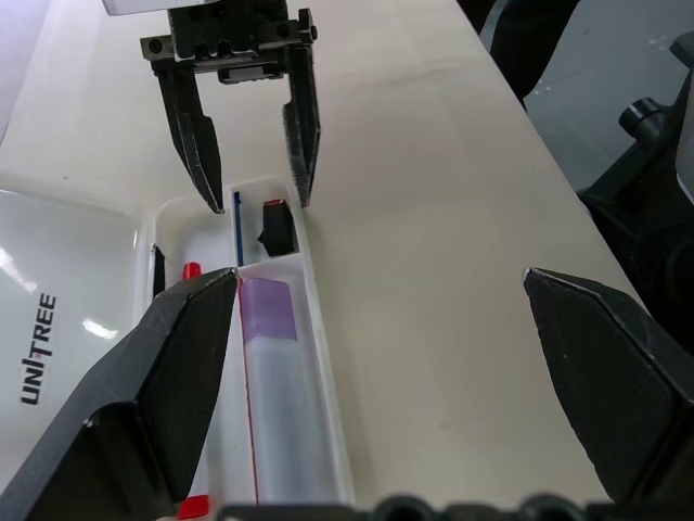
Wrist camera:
Question: Tell me if the point at (474, 101) is farther away than the point at (567, 284).
Answer: Yes.

Question: Tell me if the point at (66, 256) is farther away than the point at (444, 203).
Answer: No.

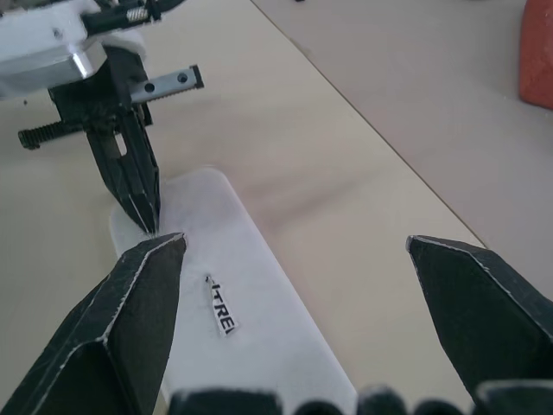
Question: Tell me if the point at (188, 230) is farther away than the point at (170, 272).
Answer: Yes.

Question: Tell me if the point at (133, 311) is farther away than the point at (60, 27).
Answer: No.

